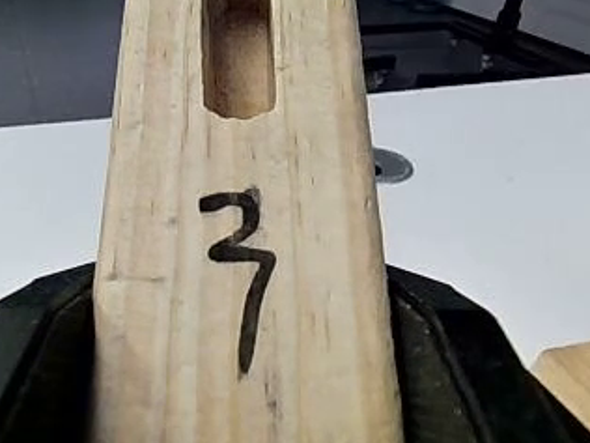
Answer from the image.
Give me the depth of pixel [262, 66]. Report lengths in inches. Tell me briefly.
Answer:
Approximately 3.9 inches.
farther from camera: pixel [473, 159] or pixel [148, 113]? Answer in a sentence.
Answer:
The more distant is pixel [473, 159].
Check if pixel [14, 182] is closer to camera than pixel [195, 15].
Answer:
no
